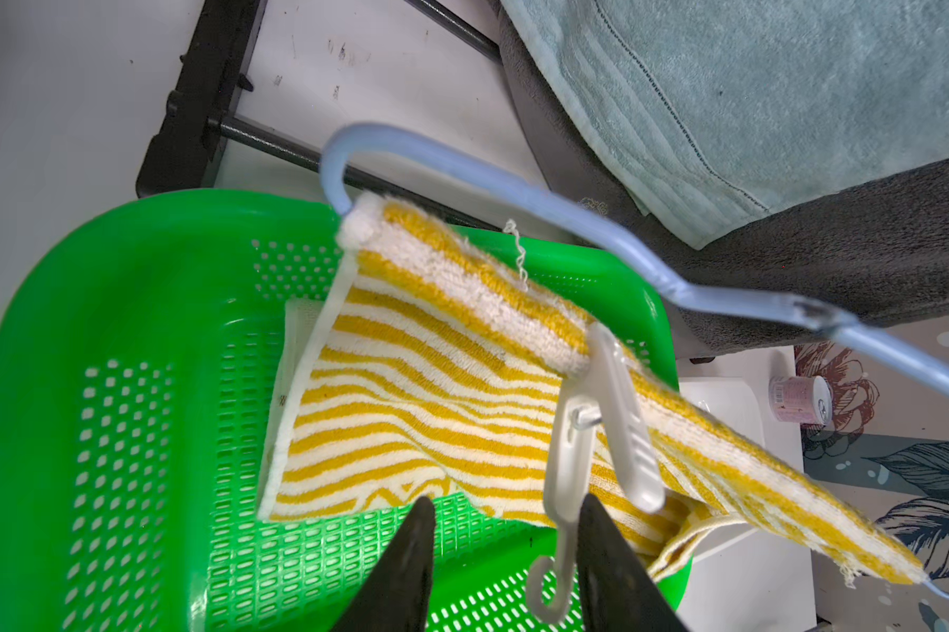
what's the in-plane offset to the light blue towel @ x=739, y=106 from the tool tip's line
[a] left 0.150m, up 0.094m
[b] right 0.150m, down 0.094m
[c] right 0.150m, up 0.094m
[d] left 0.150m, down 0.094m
[c]
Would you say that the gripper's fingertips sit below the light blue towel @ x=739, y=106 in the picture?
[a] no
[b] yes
[b]
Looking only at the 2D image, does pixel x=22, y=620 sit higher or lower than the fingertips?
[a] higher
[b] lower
[b]
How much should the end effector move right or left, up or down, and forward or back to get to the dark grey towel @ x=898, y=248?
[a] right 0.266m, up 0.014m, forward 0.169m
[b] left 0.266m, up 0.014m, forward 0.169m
[a]
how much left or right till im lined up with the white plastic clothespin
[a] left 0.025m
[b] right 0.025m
[b]
